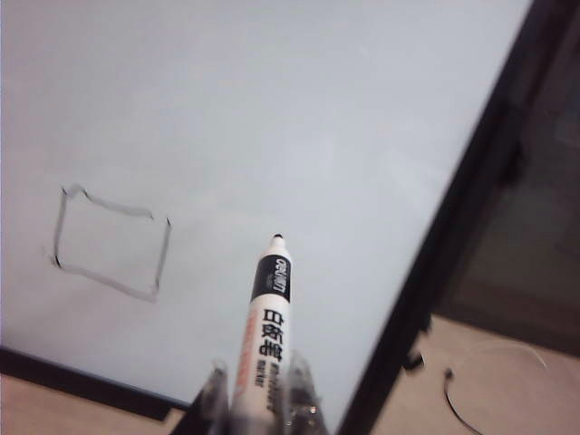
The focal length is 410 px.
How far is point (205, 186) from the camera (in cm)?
43.9
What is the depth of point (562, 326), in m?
2.235
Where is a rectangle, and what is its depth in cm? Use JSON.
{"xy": [111, 242], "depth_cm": 48.4}
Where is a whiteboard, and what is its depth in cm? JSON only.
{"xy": [272, 110], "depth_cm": 40.0}
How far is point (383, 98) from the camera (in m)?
0.382
